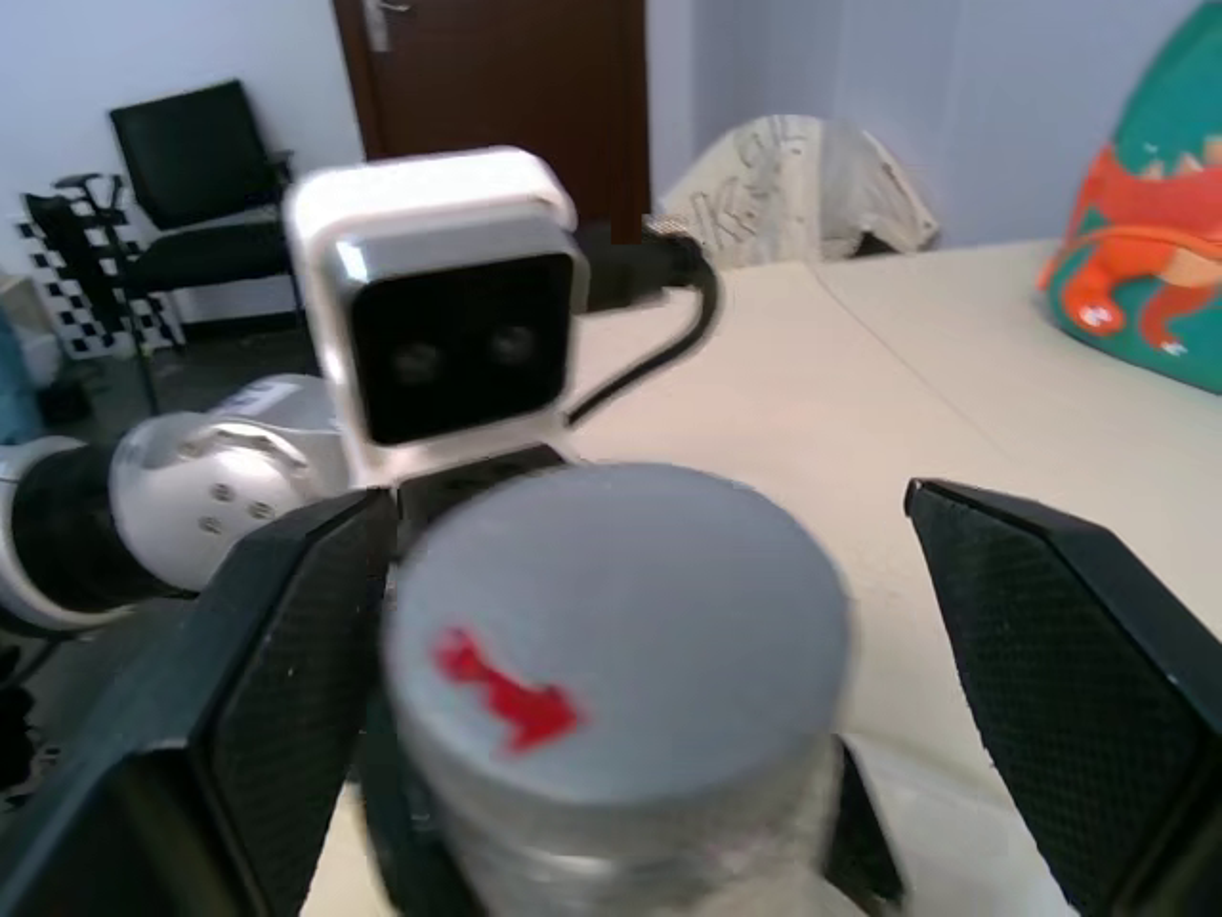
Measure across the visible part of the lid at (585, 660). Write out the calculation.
Real span ≈ 4.5 cm
Edges: (384, 660), (846, 660)
Span in pixels = 846 − 384 = 462 px
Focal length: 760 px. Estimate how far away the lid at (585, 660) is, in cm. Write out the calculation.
Distance from the camera = focal length × real span / span in pixels = 760 × 4.5 / 462 = 7.4 cm
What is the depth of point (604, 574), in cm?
7.7
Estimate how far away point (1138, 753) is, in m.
0.061
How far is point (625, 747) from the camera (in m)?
0.063
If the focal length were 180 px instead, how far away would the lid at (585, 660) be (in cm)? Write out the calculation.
Distance from the camera = focal length × real span / span in pixels = 180 × 4.5 / 462 = 1.8 cm
